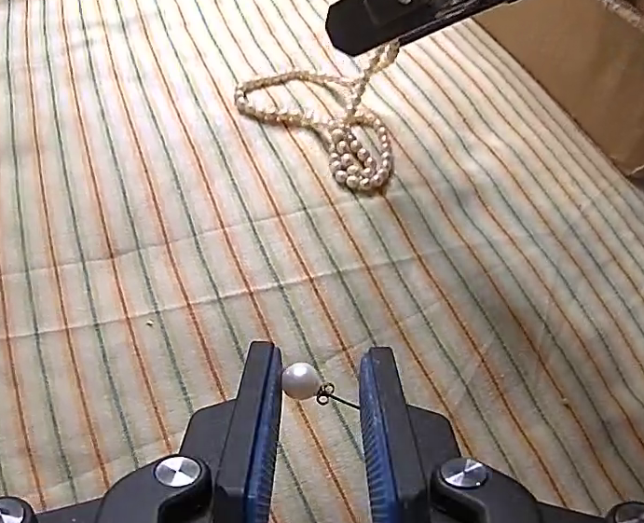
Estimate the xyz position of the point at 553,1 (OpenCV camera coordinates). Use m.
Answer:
(0.102, -0.112, 0.219)

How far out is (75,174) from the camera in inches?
7.44

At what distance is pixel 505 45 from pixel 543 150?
0.07 m

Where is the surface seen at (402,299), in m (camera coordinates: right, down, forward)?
(0.025, 0.012, 0.178)

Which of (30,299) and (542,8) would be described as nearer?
(30,299)

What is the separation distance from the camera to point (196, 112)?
0.701 feet

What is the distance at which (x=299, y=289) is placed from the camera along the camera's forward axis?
0.17m

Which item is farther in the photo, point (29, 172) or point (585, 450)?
point (29, 172)

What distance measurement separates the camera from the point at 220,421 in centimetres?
9.4

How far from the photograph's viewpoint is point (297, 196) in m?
0.20

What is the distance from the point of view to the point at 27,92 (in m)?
0.21

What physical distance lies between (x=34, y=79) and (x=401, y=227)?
0.538 ft

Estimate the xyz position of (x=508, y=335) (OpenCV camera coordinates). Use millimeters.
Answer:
(59, 24, 175)

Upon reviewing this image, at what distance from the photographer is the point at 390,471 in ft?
0.27

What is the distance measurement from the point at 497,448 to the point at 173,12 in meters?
0.23

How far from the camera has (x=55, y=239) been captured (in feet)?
0.57

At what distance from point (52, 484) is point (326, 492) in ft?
0.24

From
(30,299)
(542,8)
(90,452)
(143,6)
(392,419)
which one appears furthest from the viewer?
(143,6)

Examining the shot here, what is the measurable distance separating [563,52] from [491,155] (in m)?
0.07

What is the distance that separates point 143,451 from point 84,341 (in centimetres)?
3.7

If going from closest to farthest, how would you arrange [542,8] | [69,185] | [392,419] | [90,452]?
1. [392,419]
2. [90,452]
3. [69,185]
4. [542,8]

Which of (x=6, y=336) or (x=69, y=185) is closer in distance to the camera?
(x=6, y=336)

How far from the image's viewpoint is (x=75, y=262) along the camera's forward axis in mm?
169
